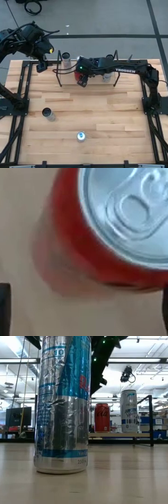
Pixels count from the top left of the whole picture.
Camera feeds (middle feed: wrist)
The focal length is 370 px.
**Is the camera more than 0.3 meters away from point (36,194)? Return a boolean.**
false

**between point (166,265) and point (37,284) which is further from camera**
point (37,284)

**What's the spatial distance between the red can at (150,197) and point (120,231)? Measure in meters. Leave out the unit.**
0.016

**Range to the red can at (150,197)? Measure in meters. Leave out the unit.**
0.121

